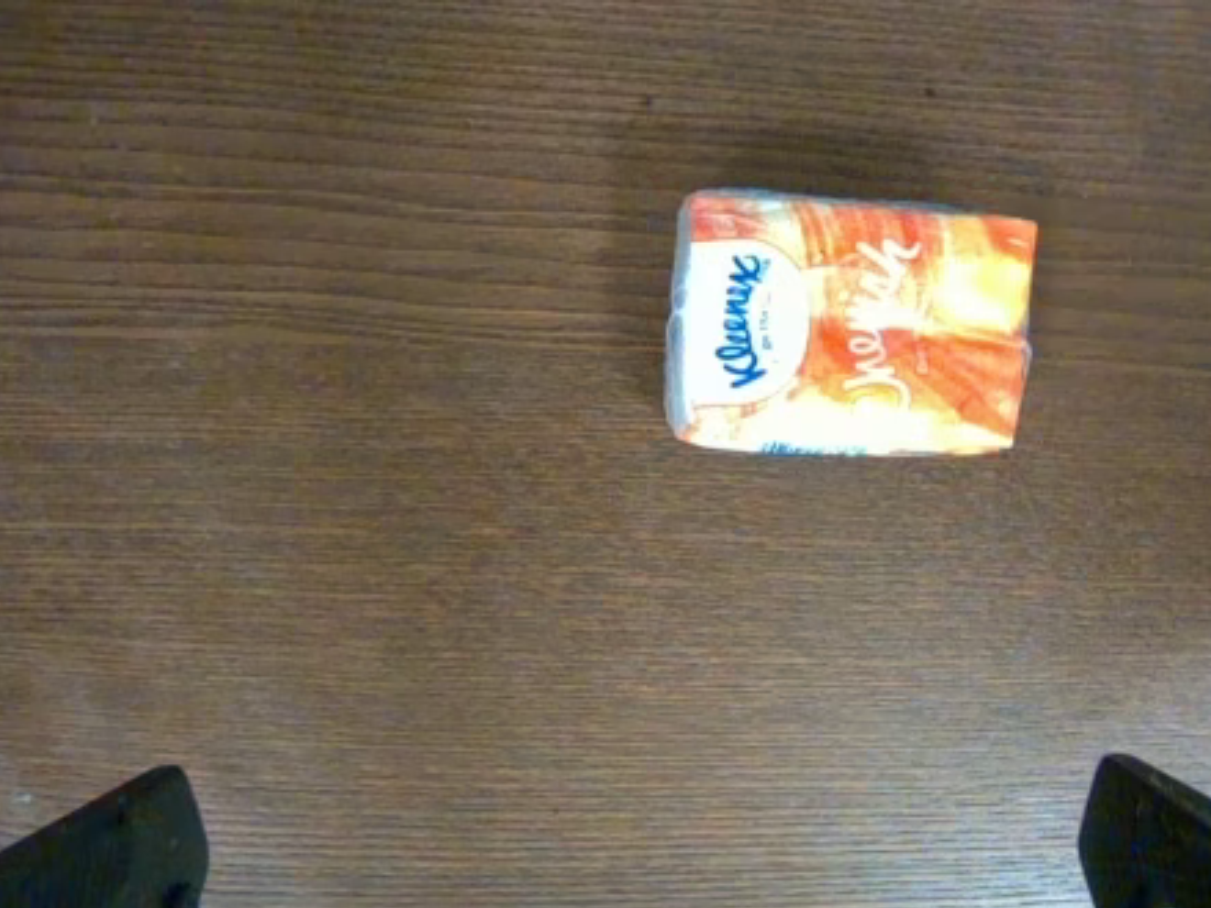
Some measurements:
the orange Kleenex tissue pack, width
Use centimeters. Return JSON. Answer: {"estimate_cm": 5.2}
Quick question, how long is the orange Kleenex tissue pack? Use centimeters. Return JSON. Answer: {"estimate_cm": 7.7}
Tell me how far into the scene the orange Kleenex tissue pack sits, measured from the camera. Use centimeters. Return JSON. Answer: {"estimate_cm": 18.8}
